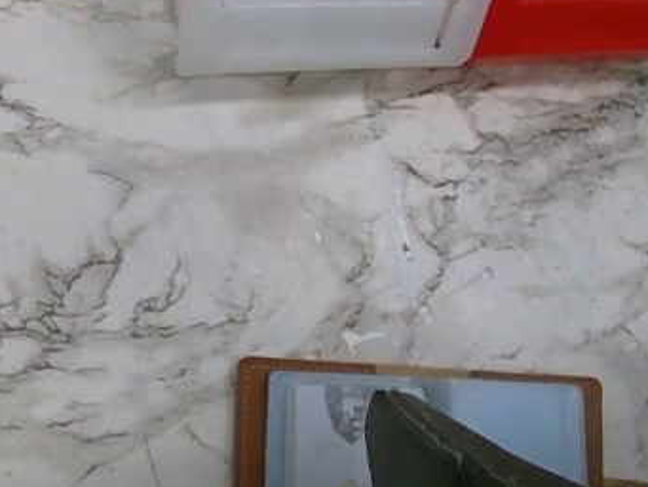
From the viewpoint of this photo, point (122, 75) is 325 mm away.
From the viewpoint of this photo, point (27, 113) is 307 mm away.
From the viewpoint of this photo, point (485, 96) is 387 mm away.
From the viewpoint of this photo, point (143, 425) is 302 mm away.
From the viewpoint of this photo, point (194, 444) is 308 mm away.
From the viewpoint of this photo, point (555, 149) is 396 mm away.
Point (308, 2) lies at roughly 308 mm from the camera.
